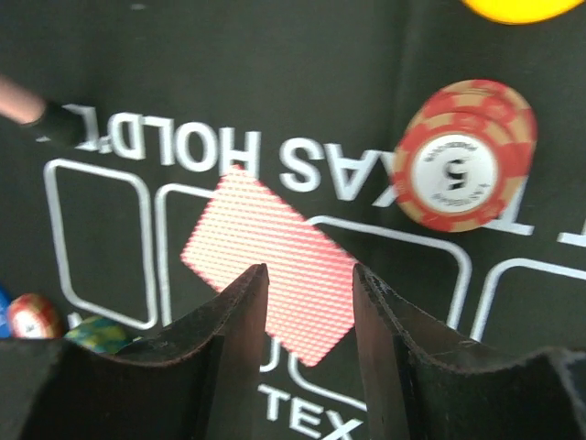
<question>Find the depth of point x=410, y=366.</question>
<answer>approx. 6.6 cm</answer>
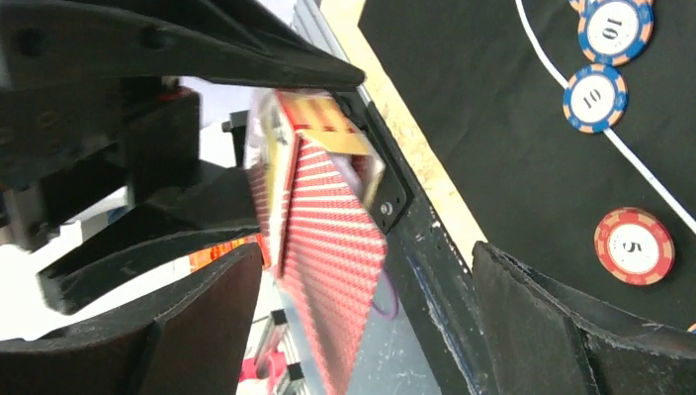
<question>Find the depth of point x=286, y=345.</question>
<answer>approx. 85.9 cm</answer>
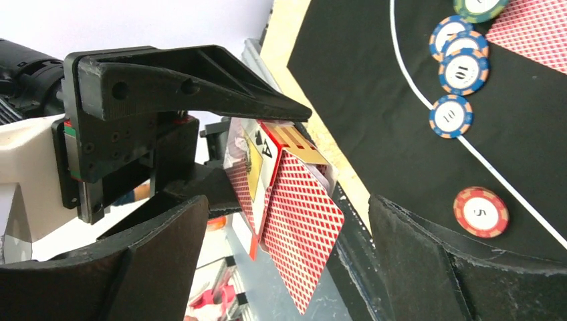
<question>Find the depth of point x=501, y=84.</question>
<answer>approx. 23.1 cm</answer>
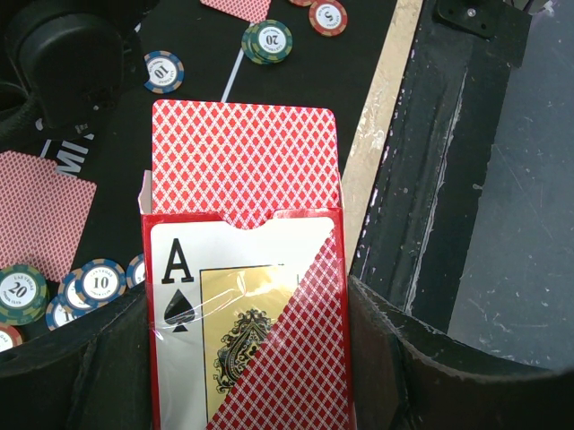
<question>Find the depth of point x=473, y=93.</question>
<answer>approx. 41.1 cm</answer>
